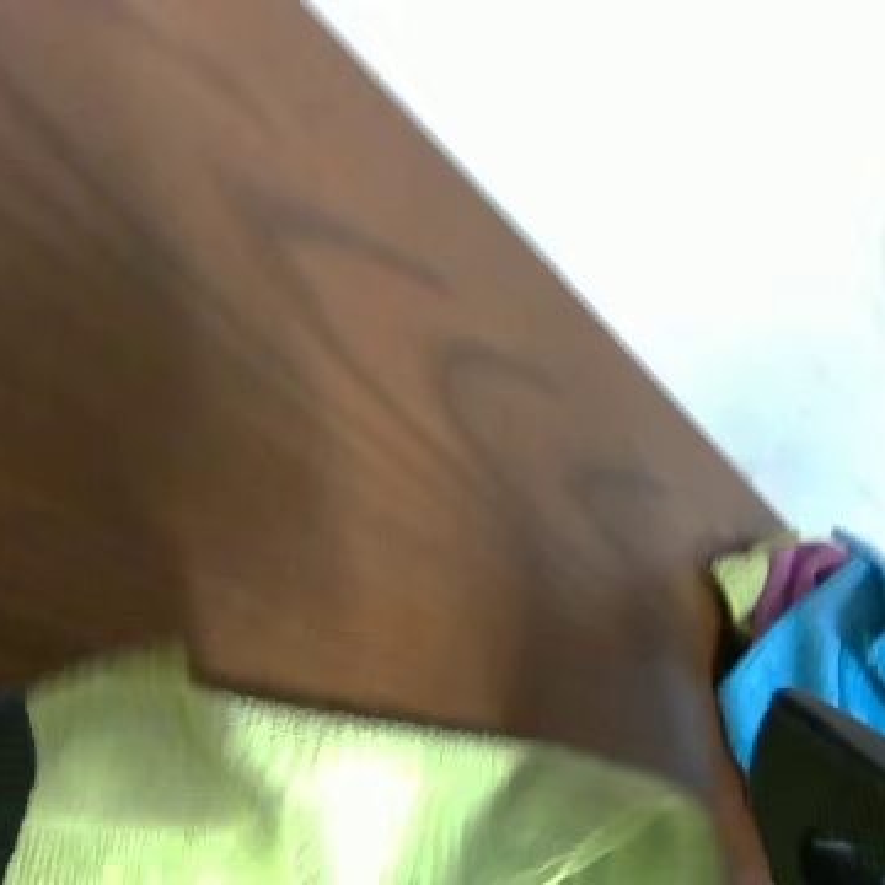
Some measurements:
the blue cloth @ x=846, y=650 forward separation from fingertips along the approach axis	10.4 in.
the blue cloth @ x=846, y=650 side-to-side offset from the gripper axis	Right: 9.8 in.
the purple cloth @ x=802, y=566 L/R of the fingertips	Right.
